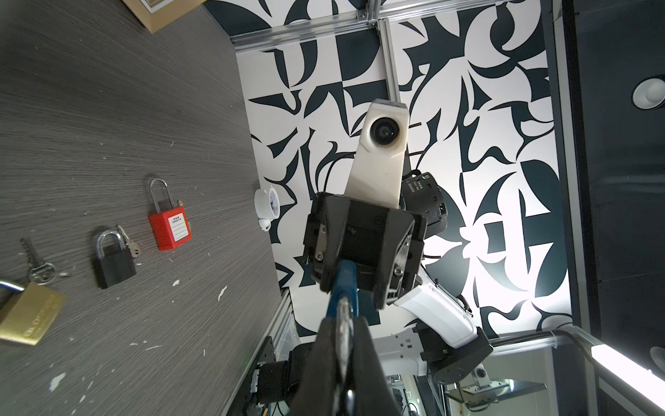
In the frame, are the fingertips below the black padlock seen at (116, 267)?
yes
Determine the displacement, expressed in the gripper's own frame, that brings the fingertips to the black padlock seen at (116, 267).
222 mm to the left, 73 mm down and 120 mm forward
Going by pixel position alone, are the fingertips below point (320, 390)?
no
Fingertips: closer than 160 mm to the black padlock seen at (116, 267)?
no
